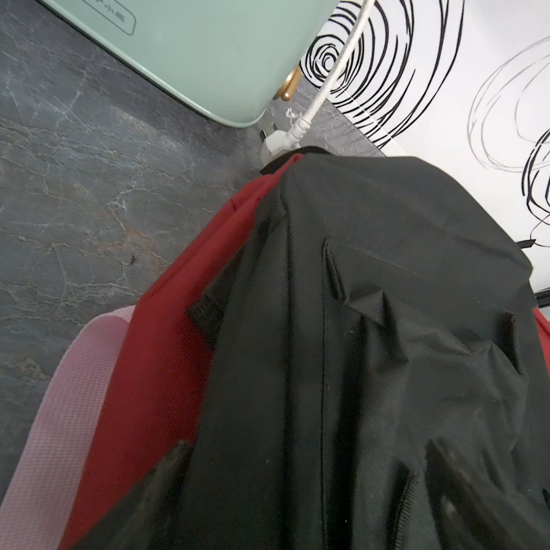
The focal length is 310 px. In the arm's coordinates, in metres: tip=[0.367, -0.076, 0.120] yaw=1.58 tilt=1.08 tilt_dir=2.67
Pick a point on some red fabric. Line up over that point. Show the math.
Red fabric: pixel (163, 363)
Spot straight below the gripper: (179, 442)
Offset right in the image ~ -0.035 m
Offset up in the image ~ 0.027 m
Image right, in the arm's axes = (cos(yaw), sin(yaw)) = (cos(1.58), sin(1.58)) = (-0.009, 1.000)
Image up, in the arm's axes = (-sin(yaw), cos(yaw)) = (-1.000, -0.009)
Move = offset right * image right + offset up * image up = -0.035 * (-0.009, 1.000) + 0.027 * (-1.000, -0.009) = (-0.027, -0.035) m
New position = tip + move = (0.367, -0.076) + (-0.027, -0.035) = (0.340, -0.111) m
Length of the move = sqrt((-0.027)**2 + (-0.035)**2) = 0.044 m
Already lined up (within 0.02 m)? 0.044 >= 0.02, so no
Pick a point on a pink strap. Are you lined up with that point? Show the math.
Pink strap: pixel (38, 503)
Spot straight below the gripper: (179, 442)
Offset right in the image ~ -0.056 m
Offset up in the image ~ -0.020 m
Image right, in the arm's axes = (cos(yaw), sin(yaw)) = (cos(1.58), sin(1.58)) = (-0.009, 1.000)
Image up, in the arm's axes = (-sin(yaw), cos(yaw)) = (-1.000, -0.009)
Move = offset right * image right + offset up * image up = -0.056 * (-0.009, 1.000) + (-0.020) * (-1.000, -0.009) = (0.021, -0.056) m
New position = tip + move = (0.367, -0.076) + (0.021, -0.056) = (0.388, -0.132) m
Length of the move = sqrt(0.021**2 + (-0.056)**2) = 0.060 m
Lined up (within 0.02 m)? 0.060 >= 0.02, so no
